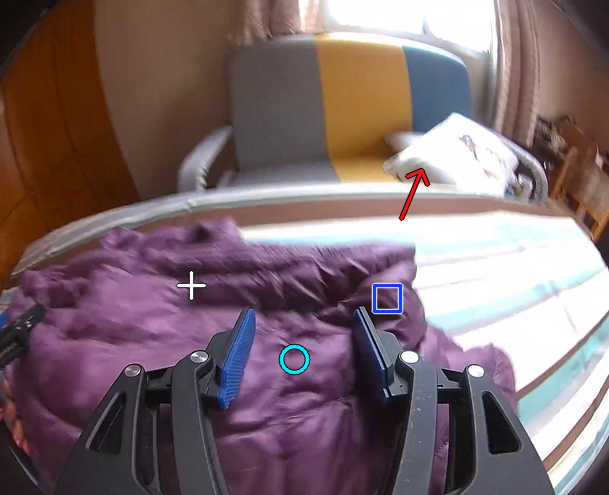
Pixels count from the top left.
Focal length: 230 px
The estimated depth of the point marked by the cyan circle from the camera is 11.0 cm.
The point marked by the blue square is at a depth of 12.1 cm.
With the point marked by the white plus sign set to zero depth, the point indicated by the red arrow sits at 37.4 cm.
